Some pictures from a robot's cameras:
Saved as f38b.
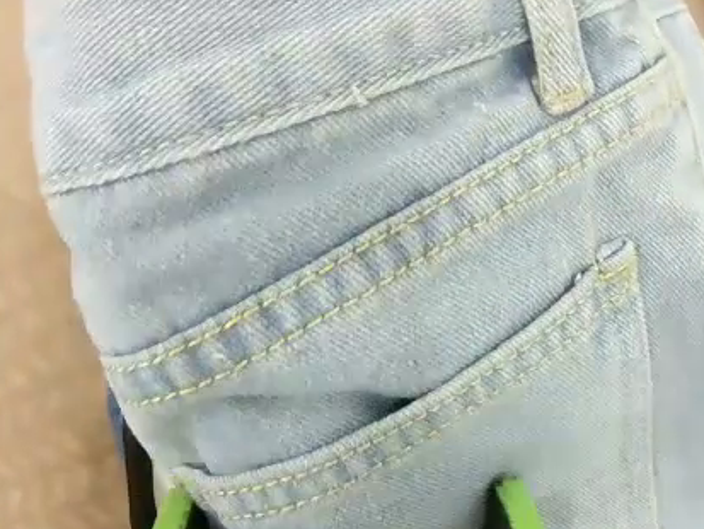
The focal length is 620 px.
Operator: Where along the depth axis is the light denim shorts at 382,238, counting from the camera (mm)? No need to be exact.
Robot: about 105 millimetres
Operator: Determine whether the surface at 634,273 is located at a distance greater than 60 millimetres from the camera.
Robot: yep
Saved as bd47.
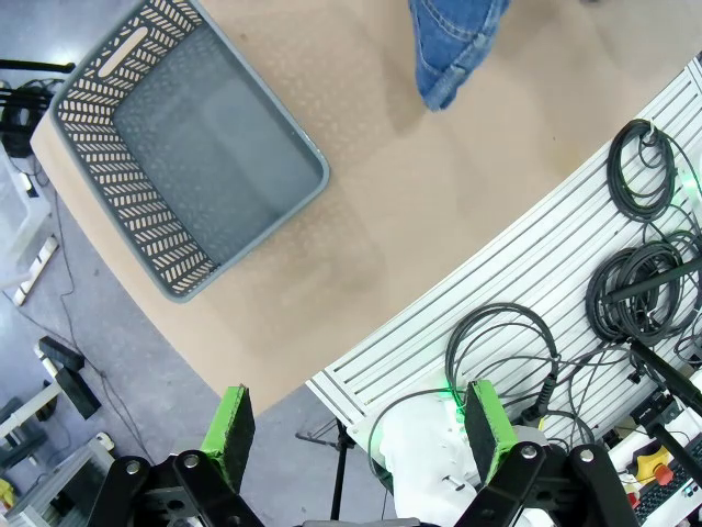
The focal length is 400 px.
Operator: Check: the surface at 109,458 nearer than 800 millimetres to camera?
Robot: nope
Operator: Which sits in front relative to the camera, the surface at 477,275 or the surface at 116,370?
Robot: the surface at 477,275
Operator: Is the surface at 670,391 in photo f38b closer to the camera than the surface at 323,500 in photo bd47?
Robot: yep
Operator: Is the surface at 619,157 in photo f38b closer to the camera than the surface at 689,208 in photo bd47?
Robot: yep
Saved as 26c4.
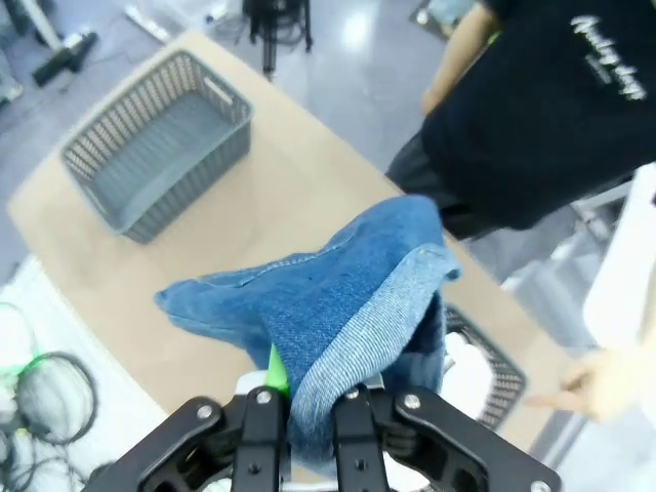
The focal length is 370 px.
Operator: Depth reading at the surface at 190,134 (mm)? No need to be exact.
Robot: about 672 millimetres
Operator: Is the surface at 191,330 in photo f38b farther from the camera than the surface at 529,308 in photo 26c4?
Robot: nope
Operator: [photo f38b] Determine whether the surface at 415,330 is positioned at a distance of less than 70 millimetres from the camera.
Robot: nope
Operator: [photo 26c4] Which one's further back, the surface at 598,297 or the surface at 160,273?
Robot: the surface at 598,297
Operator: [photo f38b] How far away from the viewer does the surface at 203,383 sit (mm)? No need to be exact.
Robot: about 104 millimetres
